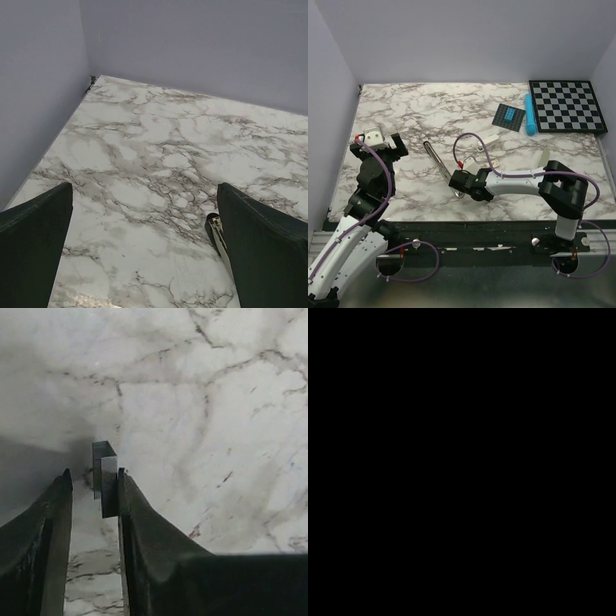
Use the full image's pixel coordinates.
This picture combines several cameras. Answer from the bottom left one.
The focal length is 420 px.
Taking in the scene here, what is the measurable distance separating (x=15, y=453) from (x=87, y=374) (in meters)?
0.04

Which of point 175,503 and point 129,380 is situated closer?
point 129,380

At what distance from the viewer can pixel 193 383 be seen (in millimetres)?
164

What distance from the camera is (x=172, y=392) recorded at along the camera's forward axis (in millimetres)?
160

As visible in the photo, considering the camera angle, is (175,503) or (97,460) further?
(175,503)

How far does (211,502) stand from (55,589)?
10.1 cm

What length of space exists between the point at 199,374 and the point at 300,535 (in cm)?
14.2

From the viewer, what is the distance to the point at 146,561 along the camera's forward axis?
76 millimetres

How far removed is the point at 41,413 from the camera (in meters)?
0.13

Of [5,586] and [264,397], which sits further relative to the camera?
[264,397]

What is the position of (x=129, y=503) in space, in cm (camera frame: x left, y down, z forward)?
(0.7, 1.1, 11.5)

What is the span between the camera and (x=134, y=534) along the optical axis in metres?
0.10

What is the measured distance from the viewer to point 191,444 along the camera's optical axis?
7.00 inches

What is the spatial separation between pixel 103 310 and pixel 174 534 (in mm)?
76

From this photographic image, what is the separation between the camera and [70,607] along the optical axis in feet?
0.60

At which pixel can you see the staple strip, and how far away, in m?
[106, 473], 0.145 m

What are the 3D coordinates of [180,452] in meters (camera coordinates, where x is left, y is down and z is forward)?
(-0.011, -0.004, 0.177)

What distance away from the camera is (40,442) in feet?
0.45
